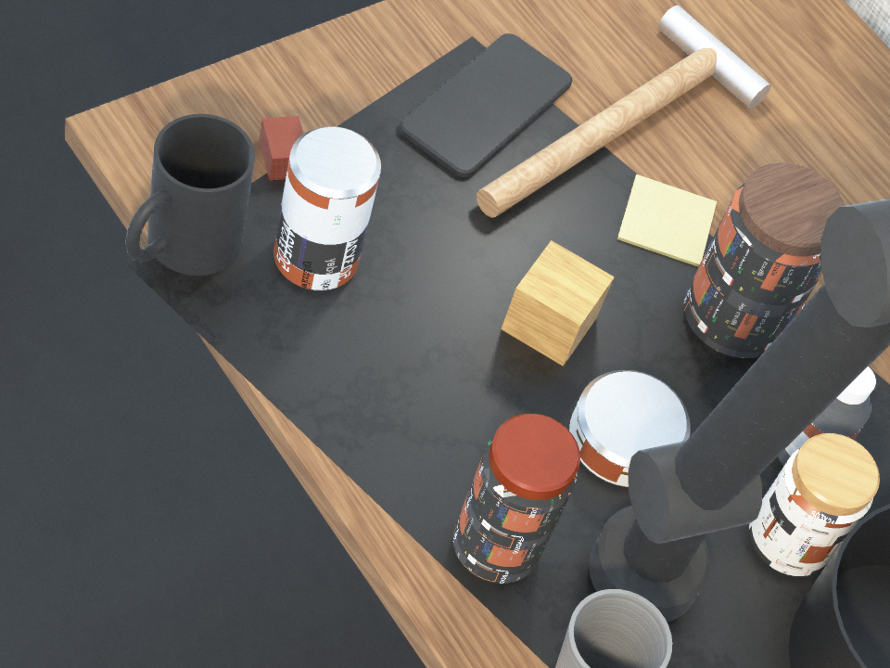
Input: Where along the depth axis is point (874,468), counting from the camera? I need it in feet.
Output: 4.2 ft
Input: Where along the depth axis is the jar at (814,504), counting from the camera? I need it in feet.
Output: 4.1 ft
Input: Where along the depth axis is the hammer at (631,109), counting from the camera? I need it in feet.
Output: 5.0 ft
